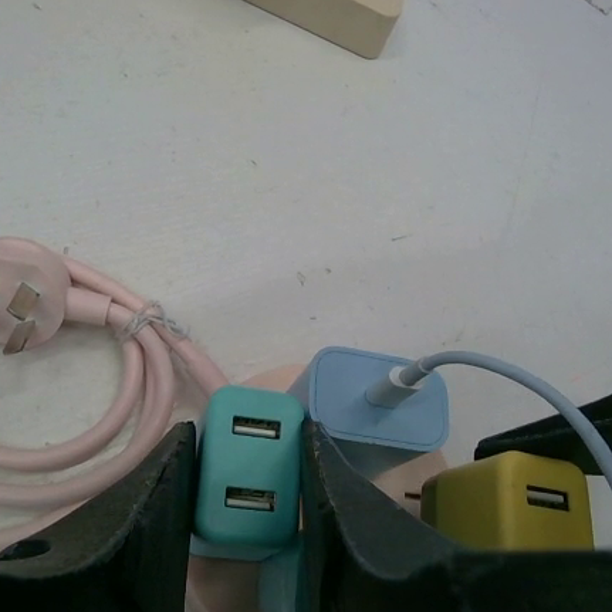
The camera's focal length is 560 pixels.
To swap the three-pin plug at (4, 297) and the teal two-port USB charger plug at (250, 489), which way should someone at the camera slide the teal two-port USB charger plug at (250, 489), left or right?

left

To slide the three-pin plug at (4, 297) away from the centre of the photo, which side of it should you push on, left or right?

right

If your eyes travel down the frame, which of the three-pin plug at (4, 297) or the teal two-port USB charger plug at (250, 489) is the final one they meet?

the teal two-port USB charger plug

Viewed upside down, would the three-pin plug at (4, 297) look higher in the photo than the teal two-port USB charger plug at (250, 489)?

no

